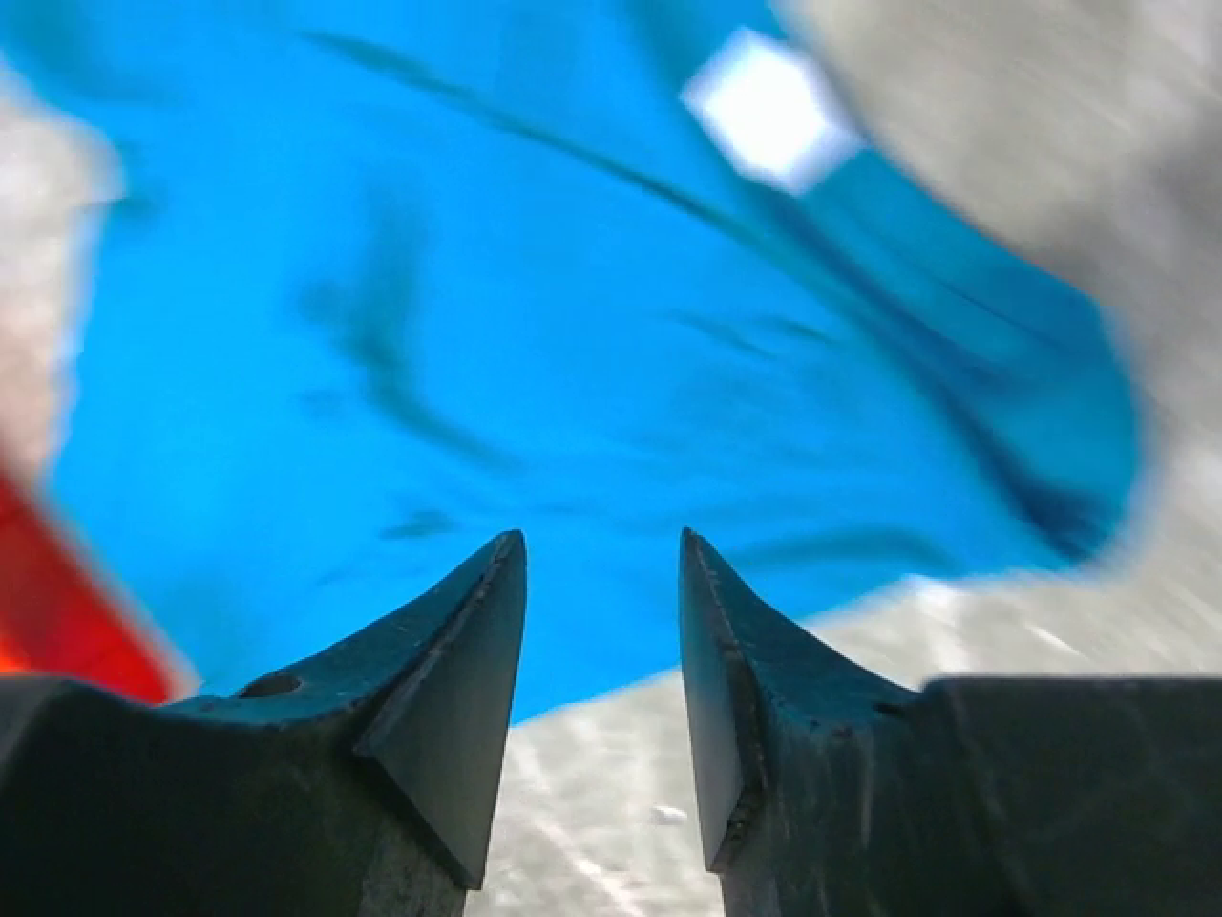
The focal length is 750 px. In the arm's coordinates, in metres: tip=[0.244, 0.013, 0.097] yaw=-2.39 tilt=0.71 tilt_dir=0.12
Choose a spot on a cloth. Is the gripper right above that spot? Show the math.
Cloth: at (440, 285)
Where the gripper would land: (783, 405)
Offset right in the image ≈ -0.130 m
Offset up in the image ≈ 0.016 m
Image right, in the arm's axes = (cos(yaw), sin(yaw)) = (cos(-2.39), sin(-2.39)) = (-0.731, -0.683)
Image up, in the arm's axes = (-sin(yaw), cos(yaw)) = (0.683, -0.731)
Move = offset right × image right + offset up × image up = -0.130 × (-0.731, -0.683) + 0.016 × (0.683, -0.731) = (0.106, 0.077) m
Goal = tip + move = (0.244, 0.013) + (0.106, 0.077) = (0.350, 0.090) m
Length of the move = √(0.106² + 0.077²) = 0.131 m
Lined up (within 0.02 m)? 0.131 ≥ 0.02, so no
